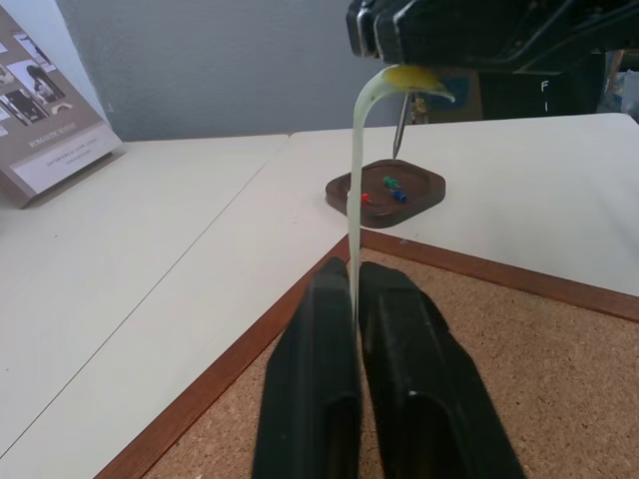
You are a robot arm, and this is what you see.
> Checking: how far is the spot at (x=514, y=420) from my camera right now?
0.159 m
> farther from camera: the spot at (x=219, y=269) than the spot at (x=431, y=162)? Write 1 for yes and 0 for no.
0
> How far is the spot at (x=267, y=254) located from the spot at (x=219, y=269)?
0.038 m
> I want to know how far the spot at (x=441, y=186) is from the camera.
0.327 m
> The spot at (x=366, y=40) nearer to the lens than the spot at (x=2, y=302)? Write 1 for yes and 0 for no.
1
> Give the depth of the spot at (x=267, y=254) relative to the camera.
0.309 m
